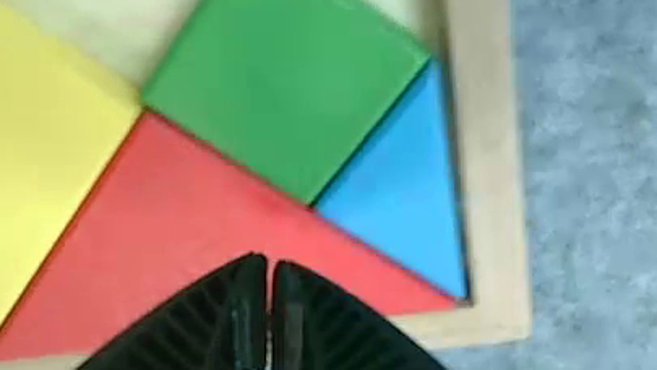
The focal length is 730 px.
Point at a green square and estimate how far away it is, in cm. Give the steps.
Pixel: (286, 67)
Edge pixels: (195, 9), (368, 133)
Apparent size = √((368 - 195)² + (133 - 9)²) = 213 px
Real size ≈ 3.5 cm
Depth = focal length · real size / apparent size = 730 · 3.5 / 213 = 12.0 cm
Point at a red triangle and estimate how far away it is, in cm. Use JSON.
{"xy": [171, 211], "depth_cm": 13.0}
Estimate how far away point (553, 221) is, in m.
0.140
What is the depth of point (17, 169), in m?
0.128
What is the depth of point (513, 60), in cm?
12.7
